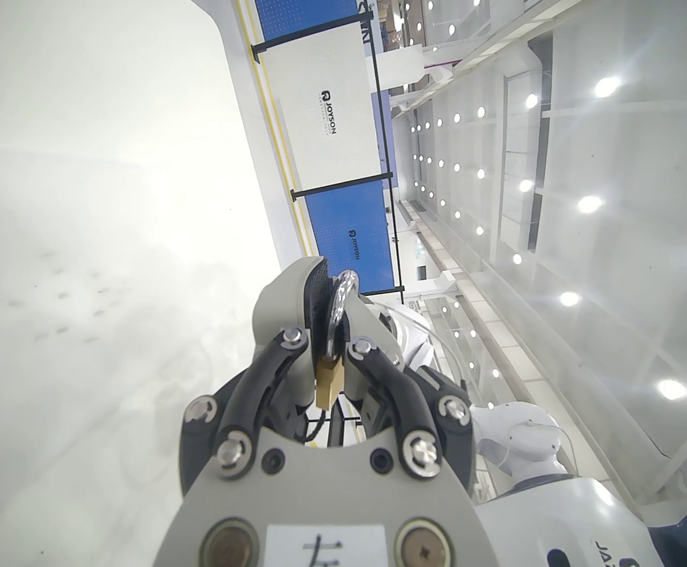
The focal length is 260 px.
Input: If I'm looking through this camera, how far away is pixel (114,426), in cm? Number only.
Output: 20.3
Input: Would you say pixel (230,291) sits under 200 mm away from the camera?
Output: no
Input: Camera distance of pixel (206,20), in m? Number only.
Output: 0.390
